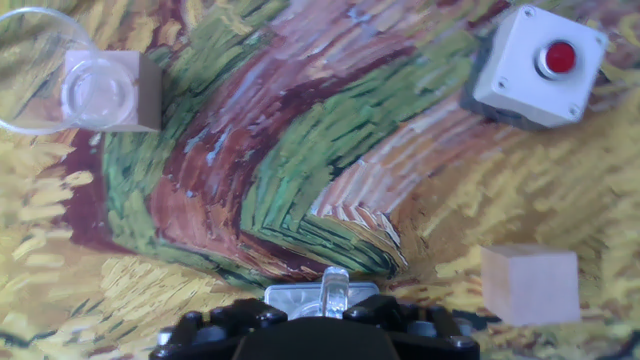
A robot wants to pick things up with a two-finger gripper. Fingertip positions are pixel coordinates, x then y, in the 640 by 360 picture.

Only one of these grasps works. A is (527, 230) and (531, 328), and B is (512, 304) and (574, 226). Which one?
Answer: A

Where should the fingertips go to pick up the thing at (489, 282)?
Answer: [[494, 319], [556, 241]]

